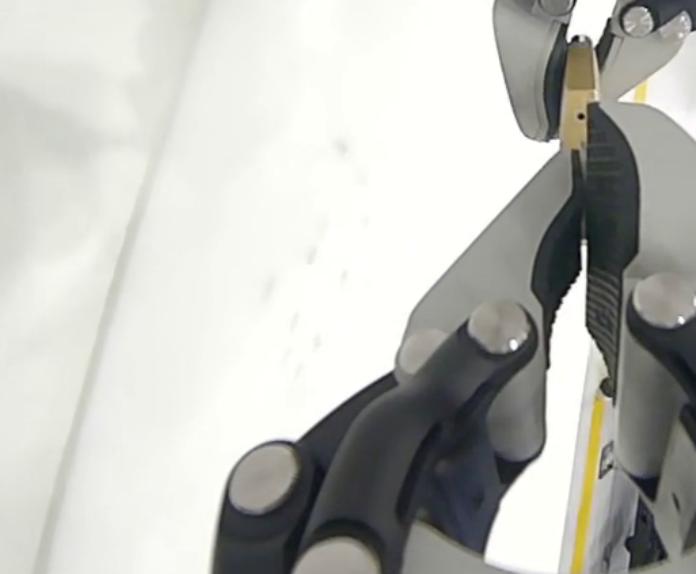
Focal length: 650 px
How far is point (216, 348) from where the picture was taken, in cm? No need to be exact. Estimated at 29 centimetres.
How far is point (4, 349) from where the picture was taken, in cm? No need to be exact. Estimated at 25 centimetres.
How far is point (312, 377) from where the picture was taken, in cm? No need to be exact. Estimated at 33 centimetres.
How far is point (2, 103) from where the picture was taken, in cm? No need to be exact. Estimated at 22 centimetres.
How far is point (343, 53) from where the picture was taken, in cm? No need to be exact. Estimated at 29 centimetres.
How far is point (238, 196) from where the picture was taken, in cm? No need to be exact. Estimated at 28 centimetres.
